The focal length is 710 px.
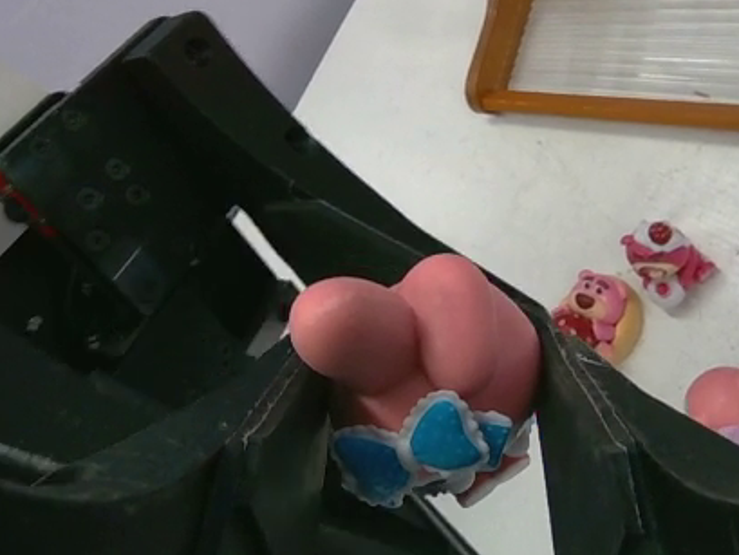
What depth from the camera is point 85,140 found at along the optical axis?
0.539 ft

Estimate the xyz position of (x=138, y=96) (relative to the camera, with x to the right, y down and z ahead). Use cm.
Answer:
(-5.5, -4.3, 17.1)

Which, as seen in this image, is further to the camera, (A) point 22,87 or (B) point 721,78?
(B) point 721,78

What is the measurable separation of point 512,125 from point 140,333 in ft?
1.409

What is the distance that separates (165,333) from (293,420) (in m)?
0.083

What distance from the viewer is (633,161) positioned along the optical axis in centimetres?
47.1

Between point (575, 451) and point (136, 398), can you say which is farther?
point (136, 398)

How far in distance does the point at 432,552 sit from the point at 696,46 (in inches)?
16.90

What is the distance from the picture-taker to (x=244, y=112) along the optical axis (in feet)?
0.578

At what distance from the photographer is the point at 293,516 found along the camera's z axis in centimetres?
10.9

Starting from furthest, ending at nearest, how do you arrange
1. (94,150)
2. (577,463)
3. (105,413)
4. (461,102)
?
1. (461,102)
2. (94,150)
3. (105,413)
4. (577,463)

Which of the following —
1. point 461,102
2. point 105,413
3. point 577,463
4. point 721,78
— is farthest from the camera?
point 461,102

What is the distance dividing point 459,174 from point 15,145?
44.9 cm

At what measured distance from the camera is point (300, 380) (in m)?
0.113

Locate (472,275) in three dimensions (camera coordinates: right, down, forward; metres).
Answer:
(0.017, 0.000, 0.120)

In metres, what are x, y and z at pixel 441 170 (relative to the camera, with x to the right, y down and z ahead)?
(0.061, -0.089, 0.587)

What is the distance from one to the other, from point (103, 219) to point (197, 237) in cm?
2.4

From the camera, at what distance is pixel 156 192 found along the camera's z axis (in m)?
0.176

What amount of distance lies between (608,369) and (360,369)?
39 mm

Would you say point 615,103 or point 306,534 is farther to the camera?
point 615,103

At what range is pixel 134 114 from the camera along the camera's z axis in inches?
6.75

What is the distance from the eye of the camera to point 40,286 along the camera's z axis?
0.525 feet

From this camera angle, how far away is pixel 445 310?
116mm
